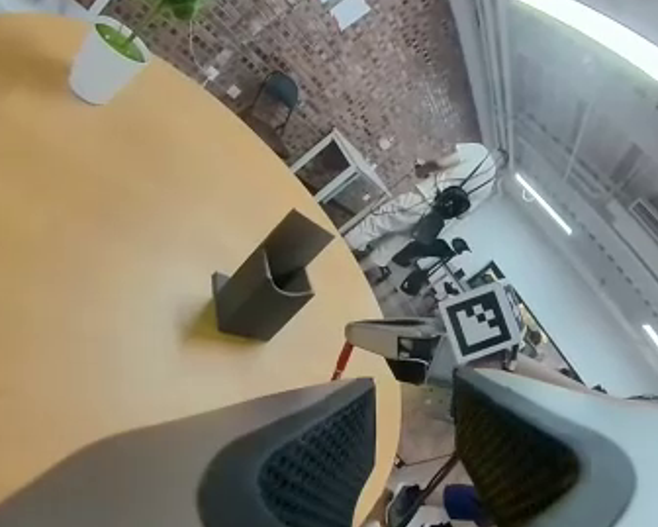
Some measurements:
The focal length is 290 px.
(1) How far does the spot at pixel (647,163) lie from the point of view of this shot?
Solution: 162 cm
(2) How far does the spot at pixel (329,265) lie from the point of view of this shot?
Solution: 76 cm
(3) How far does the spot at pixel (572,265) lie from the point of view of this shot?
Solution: 356 cm
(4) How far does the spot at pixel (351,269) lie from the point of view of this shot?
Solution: 86 cm
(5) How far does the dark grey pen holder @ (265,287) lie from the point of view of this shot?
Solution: 36 cm
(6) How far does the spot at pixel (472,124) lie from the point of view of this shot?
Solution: 374 cm
